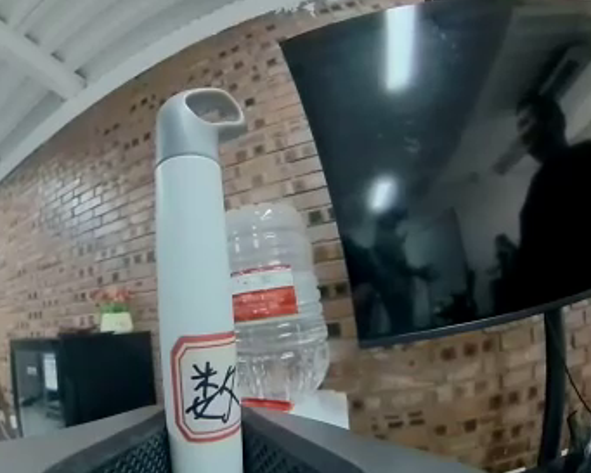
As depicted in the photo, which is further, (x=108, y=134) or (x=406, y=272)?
(x=108, y=134)

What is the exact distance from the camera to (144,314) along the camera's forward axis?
3.051 ft

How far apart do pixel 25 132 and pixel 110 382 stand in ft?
8.21

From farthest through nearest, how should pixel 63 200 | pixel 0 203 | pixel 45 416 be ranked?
pixel 0 203
pixel 63 200
pixel 45 416

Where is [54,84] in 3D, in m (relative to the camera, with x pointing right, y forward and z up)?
(-1.614, 1.259, 1.203)

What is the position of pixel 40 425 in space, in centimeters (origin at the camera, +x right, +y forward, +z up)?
(-75.7, 43.3, -59.6)

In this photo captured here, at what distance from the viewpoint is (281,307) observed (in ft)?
1.67

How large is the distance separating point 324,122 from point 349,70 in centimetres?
14.9

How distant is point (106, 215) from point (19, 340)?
28.80 inches

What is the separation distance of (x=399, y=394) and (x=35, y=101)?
3037 millimetres

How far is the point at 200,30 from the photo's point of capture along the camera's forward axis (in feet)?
4.18

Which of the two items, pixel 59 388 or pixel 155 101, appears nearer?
pixel 59 388

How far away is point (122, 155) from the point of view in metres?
1.15

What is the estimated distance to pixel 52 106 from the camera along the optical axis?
1.48m

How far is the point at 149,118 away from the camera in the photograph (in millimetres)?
1172

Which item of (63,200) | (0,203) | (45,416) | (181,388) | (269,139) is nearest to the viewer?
(181,388)

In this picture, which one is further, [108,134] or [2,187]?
[2,187]

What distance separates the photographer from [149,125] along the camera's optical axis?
115.8 centimetres

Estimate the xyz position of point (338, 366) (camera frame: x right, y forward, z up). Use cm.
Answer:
(15.4, 80.2, -40.6)

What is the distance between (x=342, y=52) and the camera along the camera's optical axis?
0.58 metres

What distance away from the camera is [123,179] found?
43.73 inches

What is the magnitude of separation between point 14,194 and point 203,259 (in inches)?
99.31

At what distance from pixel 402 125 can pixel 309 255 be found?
329 millimetres
